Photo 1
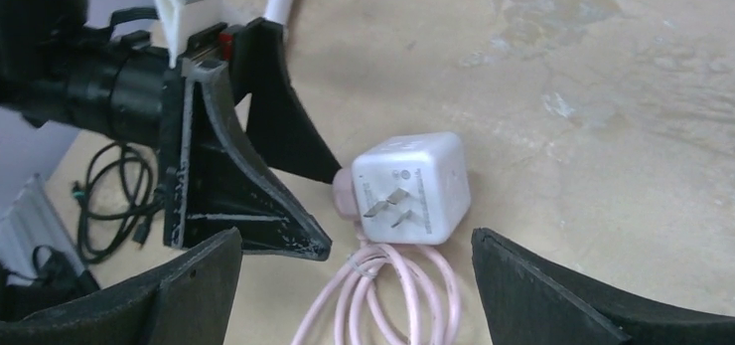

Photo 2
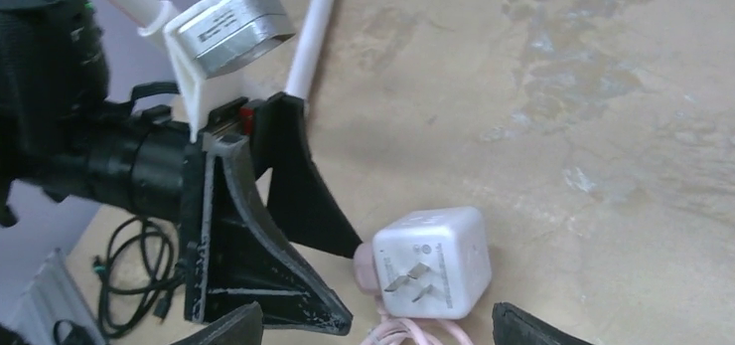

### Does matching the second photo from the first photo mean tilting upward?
Yes.

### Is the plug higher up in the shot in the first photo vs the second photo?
Yes.

